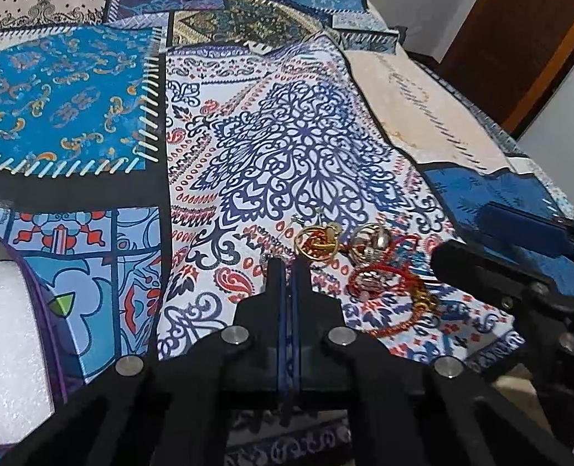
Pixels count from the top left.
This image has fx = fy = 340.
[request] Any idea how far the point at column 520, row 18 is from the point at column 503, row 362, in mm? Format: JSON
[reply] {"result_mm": 1973}
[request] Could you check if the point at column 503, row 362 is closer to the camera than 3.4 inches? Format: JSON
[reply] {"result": false}
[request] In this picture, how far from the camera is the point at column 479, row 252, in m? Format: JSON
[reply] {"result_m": 0.118}
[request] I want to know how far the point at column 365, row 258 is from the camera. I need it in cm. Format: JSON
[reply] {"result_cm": 15.9}
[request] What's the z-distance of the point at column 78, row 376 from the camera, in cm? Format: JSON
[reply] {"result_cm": 11.7}
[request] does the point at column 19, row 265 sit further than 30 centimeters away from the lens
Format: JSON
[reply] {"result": false}
